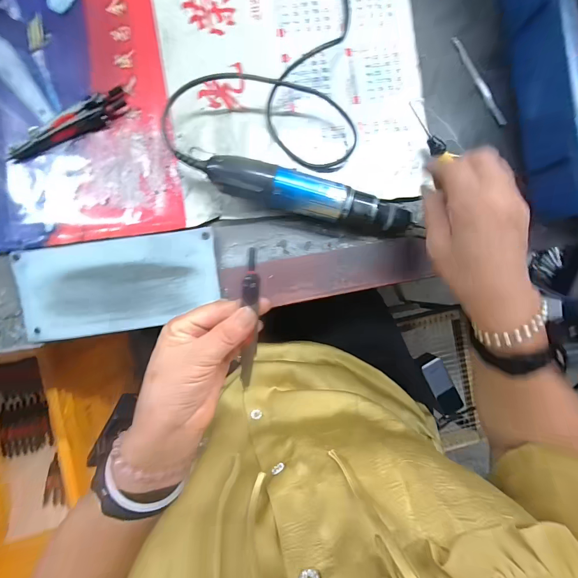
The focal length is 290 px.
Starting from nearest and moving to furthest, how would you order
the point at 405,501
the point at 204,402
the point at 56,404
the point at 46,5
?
the point at 405,501, the point at 204,402, the point at 46,5, the point at 56,404

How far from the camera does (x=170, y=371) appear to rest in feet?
0.70

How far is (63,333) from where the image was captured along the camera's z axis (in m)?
0.30

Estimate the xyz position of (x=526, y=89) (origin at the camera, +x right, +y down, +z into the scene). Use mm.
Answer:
(258, -216, 319)

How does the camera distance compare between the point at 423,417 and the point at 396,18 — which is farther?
the point at 423,417

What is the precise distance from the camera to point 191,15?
0.32m

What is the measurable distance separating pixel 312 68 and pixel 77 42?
0.813 ft

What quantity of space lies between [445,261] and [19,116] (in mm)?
440

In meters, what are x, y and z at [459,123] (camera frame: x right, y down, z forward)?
(0.197, -0.190, 0.340)

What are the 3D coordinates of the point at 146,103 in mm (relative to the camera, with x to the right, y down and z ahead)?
(-150, -197, 312)

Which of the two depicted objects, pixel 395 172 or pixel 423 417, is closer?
pixel 395 172

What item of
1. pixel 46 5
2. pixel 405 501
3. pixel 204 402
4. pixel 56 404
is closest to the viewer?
pixel 405 501

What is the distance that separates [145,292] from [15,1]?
1.068 feet

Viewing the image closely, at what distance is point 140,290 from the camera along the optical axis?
0.30 meters

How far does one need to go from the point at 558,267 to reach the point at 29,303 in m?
1.40

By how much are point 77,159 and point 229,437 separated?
0.33 m

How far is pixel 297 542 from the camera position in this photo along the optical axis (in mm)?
194

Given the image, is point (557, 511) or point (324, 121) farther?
point (324, 121)

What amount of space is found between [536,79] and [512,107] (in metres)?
0.03

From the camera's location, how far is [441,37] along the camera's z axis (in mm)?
335

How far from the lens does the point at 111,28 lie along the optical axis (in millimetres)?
307

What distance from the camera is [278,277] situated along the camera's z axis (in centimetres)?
32.1

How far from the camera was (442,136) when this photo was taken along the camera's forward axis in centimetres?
33.2
